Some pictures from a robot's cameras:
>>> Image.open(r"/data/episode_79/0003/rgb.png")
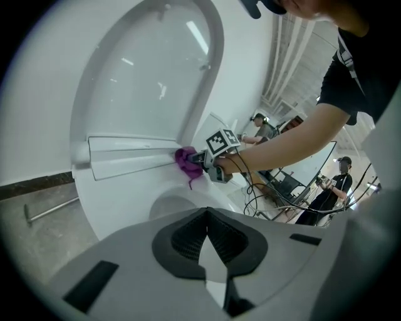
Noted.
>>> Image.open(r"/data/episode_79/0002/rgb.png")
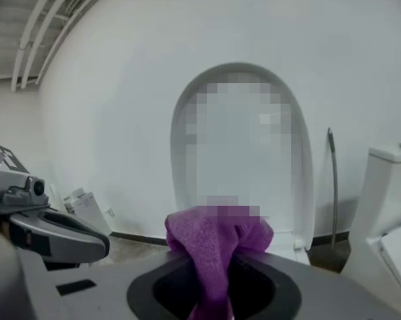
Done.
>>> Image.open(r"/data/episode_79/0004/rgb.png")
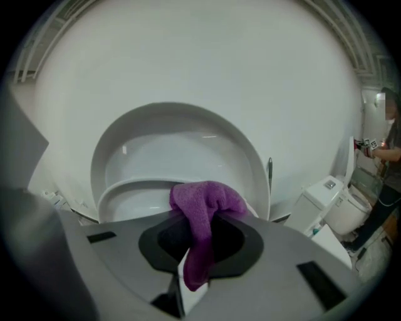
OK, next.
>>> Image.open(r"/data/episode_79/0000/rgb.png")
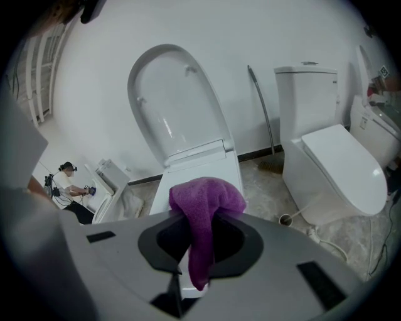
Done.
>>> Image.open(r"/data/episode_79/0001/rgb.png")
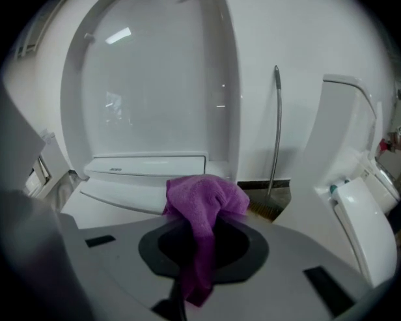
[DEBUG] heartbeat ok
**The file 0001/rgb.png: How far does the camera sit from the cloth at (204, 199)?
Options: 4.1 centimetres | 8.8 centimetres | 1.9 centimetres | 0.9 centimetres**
8.8 centimetres

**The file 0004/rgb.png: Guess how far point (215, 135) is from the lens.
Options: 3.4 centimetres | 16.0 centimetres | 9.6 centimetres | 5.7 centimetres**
16.0 centimetres

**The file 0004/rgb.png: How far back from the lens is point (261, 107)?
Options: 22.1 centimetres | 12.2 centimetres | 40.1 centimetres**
40.1 centimetres

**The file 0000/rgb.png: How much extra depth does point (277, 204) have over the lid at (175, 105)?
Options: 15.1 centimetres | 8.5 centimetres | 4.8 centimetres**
15.1 centimetres

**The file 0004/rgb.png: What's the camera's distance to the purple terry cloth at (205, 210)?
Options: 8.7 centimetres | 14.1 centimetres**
8.7 centimetres

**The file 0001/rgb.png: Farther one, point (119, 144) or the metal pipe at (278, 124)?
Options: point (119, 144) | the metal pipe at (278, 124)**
the metal pipe at (278, 124)

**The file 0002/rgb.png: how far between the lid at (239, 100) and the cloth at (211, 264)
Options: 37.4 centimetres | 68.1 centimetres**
37.4 centimetres

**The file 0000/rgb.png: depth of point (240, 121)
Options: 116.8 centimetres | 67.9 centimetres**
67.9 centimetres

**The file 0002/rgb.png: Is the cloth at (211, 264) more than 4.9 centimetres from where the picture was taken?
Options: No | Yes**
Yes

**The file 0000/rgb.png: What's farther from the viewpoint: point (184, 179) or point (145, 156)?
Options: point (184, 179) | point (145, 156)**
point (145, 156)

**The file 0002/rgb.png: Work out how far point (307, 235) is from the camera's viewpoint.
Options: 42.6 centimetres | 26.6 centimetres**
26.6 centimetres

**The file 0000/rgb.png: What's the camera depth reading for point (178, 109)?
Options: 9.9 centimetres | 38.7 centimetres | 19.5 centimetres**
38.7 centimetres

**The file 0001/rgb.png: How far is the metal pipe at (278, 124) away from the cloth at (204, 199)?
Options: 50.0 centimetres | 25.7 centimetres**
50.0 centimetres

